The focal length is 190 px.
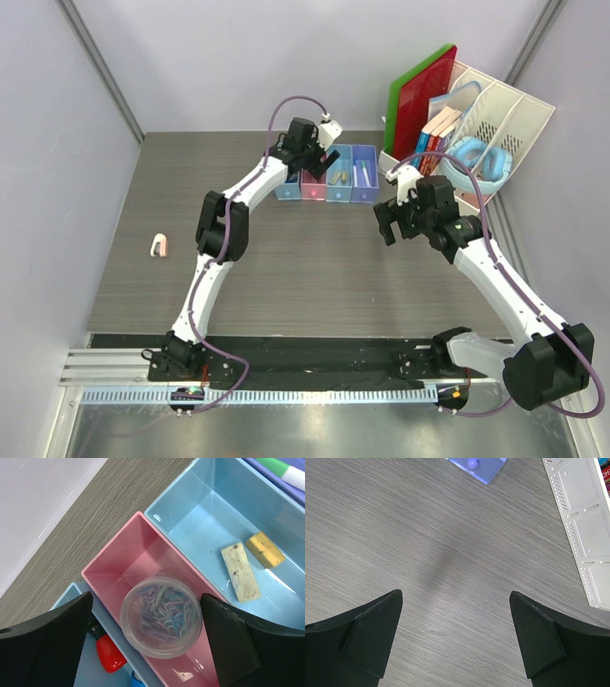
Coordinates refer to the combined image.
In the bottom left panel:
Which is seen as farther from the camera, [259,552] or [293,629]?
[259,552]

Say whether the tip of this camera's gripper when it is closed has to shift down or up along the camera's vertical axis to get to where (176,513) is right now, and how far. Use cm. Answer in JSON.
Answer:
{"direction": "up", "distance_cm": 7.7}

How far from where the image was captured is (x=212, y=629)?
12.6 centimetres

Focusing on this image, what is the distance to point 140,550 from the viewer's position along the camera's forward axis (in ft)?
0.652

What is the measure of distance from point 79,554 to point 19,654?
199 millimetres

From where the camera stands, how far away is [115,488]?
0.236 meters

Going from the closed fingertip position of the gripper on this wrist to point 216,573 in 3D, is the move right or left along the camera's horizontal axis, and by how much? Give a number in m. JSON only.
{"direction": "right", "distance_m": 0.069}

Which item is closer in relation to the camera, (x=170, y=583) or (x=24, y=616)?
(x=170, y=583)

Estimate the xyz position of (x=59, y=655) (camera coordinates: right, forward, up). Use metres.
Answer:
(-0.047, 0.094, -0.042)

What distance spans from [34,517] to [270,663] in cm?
28.5

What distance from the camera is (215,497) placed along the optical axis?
0.194 m

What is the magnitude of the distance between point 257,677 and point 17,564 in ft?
1.056

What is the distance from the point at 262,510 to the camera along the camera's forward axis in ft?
0.521

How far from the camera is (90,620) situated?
214mm

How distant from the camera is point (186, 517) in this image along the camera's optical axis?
20.3 centimetres

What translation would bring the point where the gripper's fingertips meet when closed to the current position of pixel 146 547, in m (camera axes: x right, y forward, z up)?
(-0.004, 0.054, 0.046)

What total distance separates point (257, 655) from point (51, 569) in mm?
268

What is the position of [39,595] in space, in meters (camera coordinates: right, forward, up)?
(-0.164, 0.269, -0.031)

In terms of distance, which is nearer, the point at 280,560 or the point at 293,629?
the point at 293,629

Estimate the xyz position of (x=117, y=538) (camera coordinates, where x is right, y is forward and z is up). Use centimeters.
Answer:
(-2.8, 14.7, 2.8)

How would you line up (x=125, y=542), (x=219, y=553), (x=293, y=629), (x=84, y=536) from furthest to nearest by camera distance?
(x=84, y=536), (x=219, y=553), (x=125, y=542), (x=293, y=629)

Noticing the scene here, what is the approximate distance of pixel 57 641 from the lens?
92 millimetres

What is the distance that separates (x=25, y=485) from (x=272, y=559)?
0.267m

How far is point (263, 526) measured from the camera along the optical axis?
0.571 ft

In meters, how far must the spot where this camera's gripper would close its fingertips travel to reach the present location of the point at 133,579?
0.069

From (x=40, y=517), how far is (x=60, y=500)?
0.115 feet

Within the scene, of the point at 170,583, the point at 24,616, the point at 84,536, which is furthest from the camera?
the point at 24,616
